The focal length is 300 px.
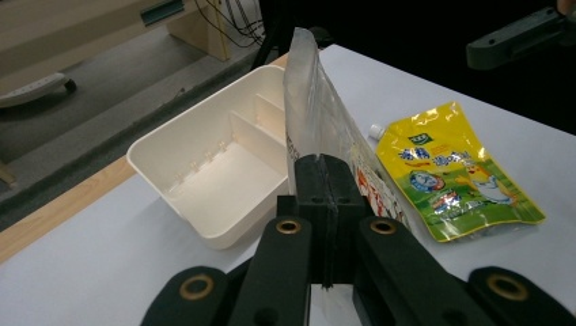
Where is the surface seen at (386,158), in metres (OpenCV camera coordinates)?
(0.134, -0.007, 0.405)

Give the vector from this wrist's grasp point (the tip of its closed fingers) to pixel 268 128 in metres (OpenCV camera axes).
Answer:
(-0.041, -0.061, 0.343)

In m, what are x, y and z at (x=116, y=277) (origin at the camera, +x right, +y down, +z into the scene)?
(-0.193, 0.128, 0.327)

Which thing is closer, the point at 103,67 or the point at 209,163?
the point at 209,163

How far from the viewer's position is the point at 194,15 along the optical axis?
1592 mm

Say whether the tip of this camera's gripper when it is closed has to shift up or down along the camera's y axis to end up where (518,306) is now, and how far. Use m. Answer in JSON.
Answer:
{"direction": "down", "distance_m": 0.017}

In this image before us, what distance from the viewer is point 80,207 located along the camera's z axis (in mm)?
409

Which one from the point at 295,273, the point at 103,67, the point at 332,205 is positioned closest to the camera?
the point at 295,273

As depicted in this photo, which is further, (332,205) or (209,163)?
(209,163)

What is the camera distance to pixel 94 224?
370mm

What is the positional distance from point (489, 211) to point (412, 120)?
0.574 ft

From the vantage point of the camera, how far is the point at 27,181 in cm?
119.2

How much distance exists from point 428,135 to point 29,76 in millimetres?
1356

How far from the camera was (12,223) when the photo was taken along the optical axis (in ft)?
3.53

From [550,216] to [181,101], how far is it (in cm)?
145.9

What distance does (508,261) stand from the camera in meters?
0.32

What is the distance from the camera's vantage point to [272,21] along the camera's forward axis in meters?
1.39

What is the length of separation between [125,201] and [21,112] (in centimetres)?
158.5

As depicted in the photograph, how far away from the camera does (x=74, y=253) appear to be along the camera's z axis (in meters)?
0.35

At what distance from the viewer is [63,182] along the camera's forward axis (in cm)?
118.3

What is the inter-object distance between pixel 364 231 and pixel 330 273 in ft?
0.07

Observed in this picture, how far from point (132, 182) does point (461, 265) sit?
1.395 feet

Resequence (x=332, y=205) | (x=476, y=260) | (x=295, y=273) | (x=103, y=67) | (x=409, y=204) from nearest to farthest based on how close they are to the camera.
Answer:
1. (x=295, y=273)
2. (x=332, y=205)
3. (x=476, y=260)
4. (x=409, y=204)
5. (x=103, y=67)

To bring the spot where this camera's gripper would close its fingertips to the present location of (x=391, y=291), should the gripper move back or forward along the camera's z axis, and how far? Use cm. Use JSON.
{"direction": "back", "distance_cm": 5.8}

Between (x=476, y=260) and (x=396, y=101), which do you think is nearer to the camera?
(x=476, y=260)

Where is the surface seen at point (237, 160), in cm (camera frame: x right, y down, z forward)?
(-7.4, -0.3, 42.4)

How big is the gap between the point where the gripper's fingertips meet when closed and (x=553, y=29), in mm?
154
